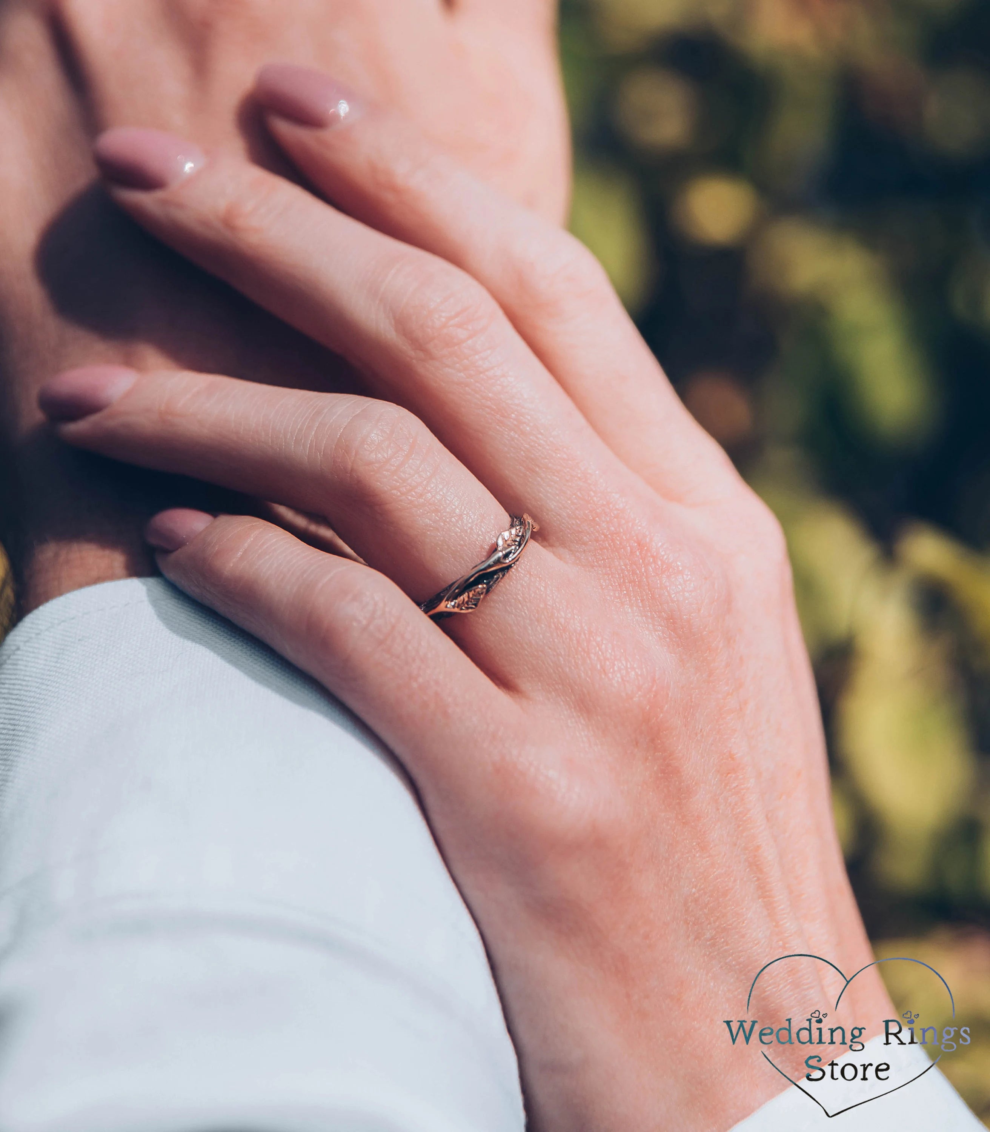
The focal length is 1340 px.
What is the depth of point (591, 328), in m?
0.197
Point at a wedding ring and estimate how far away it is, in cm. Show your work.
Location: (482, 573)
Opposite edges: (434, 619), (535, 523)
Apparent size = sqrt((535 - 434)^2 + (619 - 523)^2) = 139 px
True size: about 1.8 cm
Depth = focal length * true size / apparent size = 1340 * 1.8 / 139 = 17.4 cm
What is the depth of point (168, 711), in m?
0.156
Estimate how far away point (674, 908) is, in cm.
17.2
